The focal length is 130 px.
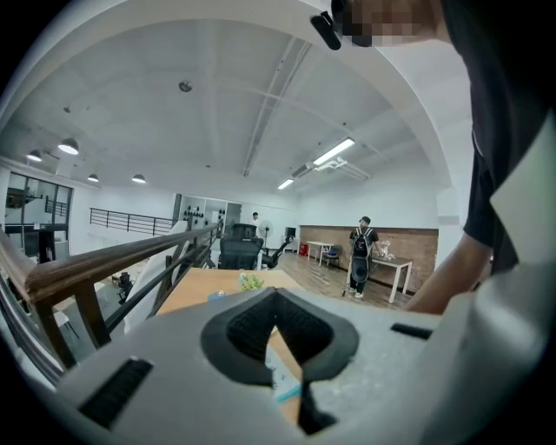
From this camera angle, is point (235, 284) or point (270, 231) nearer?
point (235, 284)

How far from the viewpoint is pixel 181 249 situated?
11.970ft

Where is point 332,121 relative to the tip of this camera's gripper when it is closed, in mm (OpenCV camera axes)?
(1002, -1919, 1832)

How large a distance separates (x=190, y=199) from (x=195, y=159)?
1767 millimetres

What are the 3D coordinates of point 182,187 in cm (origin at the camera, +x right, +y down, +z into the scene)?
(-367.3, -139.2, 438.2)

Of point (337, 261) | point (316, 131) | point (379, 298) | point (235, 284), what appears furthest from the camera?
point (337, 261)

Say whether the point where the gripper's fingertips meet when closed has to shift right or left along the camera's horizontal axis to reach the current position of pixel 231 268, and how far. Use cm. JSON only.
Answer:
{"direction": "left", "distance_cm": 51.9}

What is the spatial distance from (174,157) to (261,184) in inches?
144.79

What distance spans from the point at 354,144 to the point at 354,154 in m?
0.378

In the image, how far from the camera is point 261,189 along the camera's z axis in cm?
559.4

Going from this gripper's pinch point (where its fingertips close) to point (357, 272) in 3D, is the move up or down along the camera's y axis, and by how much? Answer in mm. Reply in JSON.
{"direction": "down", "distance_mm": 860}

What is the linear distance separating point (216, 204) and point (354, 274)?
5.493 metres

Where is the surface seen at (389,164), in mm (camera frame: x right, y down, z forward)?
(2820, -1462, 2528)

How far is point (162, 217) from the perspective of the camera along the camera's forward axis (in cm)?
414.2

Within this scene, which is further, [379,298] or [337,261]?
[337,261]

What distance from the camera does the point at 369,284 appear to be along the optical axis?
2.658 m

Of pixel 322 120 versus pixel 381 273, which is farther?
pixel 381 273

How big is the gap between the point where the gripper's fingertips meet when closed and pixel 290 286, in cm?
83.2

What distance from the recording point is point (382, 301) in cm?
186.3

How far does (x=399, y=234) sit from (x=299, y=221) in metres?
4.130

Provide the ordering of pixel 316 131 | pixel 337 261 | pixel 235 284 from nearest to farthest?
pixel 235 284 < pixel 316 131 < pixel 337 261

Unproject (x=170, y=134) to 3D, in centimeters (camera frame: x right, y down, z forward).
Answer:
(-299.1, -249.9, 265.4)

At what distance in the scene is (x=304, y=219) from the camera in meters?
5.773

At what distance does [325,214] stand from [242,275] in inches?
174.58

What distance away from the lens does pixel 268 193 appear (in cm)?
568.8

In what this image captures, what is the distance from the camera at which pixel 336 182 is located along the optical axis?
4.197 meters

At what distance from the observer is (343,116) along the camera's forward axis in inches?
75.78
